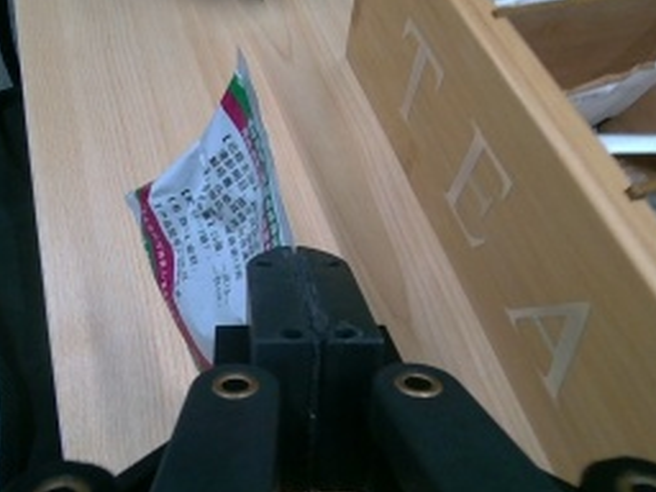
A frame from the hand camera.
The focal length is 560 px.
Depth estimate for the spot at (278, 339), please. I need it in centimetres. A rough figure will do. Looking through the camera, the spot at (278, 339) is about 8 cm away.
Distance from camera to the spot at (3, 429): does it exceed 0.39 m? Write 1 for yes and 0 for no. 0
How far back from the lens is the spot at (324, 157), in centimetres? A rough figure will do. From where the picture was taken, the spot at (324, 157) is about 24 cm away.
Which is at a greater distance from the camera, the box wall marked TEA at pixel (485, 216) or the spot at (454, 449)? Comparing how far the box wall marked TEA at pixel (485, 216) and the spot at (454, 449) are from the camera, the farther is the box wall marked TEA at pixel (485, 216).
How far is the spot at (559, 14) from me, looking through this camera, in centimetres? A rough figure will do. In this image, the depth of the spot at (559, 14) is roughly 18 cm.
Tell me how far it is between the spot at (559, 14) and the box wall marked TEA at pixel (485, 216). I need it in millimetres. The actual distance between the spot at (559, 14) and the box wall marked TEA at pixel (485, 216) is close to 65 mm.
